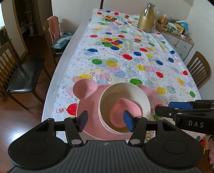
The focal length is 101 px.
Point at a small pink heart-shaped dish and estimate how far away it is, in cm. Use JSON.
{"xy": [132, 109], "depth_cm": 23.5}
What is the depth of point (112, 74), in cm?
40.8
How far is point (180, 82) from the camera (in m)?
0.43
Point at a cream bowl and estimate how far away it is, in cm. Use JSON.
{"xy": [107, 95], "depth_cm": 22.2}
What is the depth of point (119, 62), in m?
0.45
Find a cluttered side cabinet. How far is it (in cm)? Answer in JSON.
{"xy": [178, 34], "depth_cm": 87.6}
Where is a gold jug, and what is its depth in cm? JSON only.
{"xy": [146, 18], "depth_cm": 65.0}
